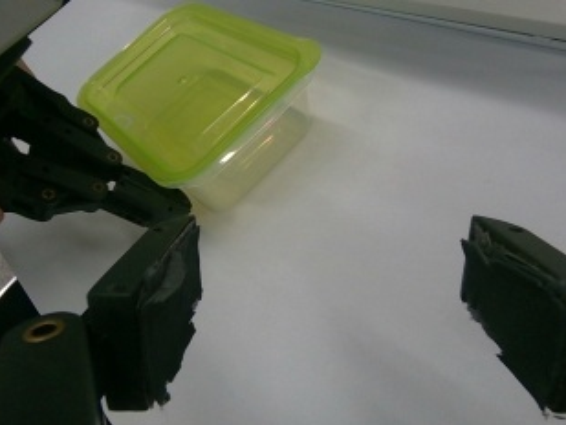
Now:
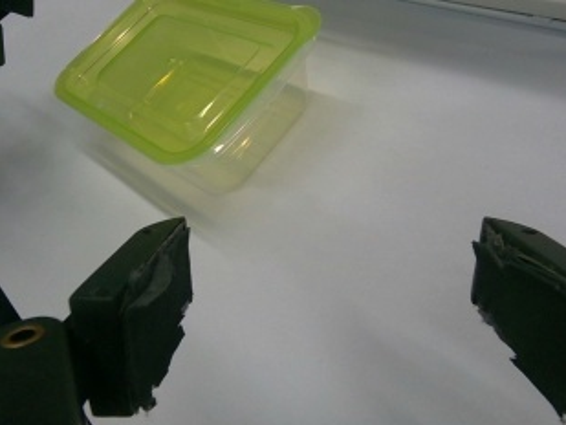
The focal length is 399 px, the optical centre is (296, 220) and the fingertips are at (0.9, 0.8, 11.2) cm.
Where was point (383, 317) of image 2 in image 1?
[381, 322]
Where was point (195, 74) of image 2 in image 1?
[208, 90]
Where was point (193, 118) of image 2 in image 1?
[201, 134]
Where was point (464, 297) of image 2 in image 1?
[455, 298]
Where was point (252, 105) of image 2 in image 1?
[257, 124]
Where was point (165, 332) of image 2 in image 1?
[178, 328]
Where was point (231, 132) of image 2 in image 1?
[235, 150]
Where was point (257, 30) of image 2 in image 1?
[265, 56]
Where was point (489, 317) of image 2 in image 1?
[477, 314]
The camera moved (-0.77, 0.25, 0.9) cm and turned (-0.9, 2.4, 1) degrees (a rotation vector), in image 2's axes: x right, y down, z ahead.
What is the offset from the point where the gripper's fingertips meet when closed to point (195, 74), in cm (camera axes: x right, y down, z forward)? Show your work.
Match in image 1: (208, 90)
Lens distortion: small
With the camera's turn undone = (208, 90) rotated by (0.9, -2.4, -1) degrees = (187, 83)
Parallax in y = 83 - 74 = 9 px, too small to triangulate
Estimated depth ≈ 21.8 cm
Right of the camera = (x - centre x) · depth / focal length = (195 - 296) · 21.8 / 399 = -5.5 cm
Down from the camera = (y - centre y) · depth / focal length = (74 - 220) · 21.8 / 399 = -8.0 cm
From the fingertips = (right, down, depth) - fingertips = (-5.5, -8.0, 21.8) - (0.9, 0.8, 11.2) = (-6.4, -8.8, 10.6) cm
Between the fingers? no
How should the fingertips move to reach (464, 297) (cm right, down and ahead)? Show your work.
Match in image 1: (455, 298)
Lens distortion: small
With the camera's turn undone = (455, 298) rotated by (0.9, -2.4, -1) degrees = (437, 288)
Parallax in x = 437 - 464 = -27 px
Pixels from centre = 437 - 296 = 141 px
Depth = (focal length · move right - pixels from centre · move ahead) / parallax = (399 · (-0.77) - 141 · 0.9) / (-27) = (-307.23 - 126.9) / (-27) = -434.13 / (-27) = 16.1 cm
Right of the camera = (x - centre x) · depth / focal length = (464 - 296) · 16.1 / 399 = 6.8 cm
Down from the camera = (y - centre y) · depth / focal length = (297 - 220) · 16.1 / 399 = 3.1 cm
From the fingertips = (right, down, depth) - fingertips = (6.8, 3.1, 16.1) - (0.9, 0.8, 11.2) = (5.9, 2.3, 4.9) cm
Between the fingers? no
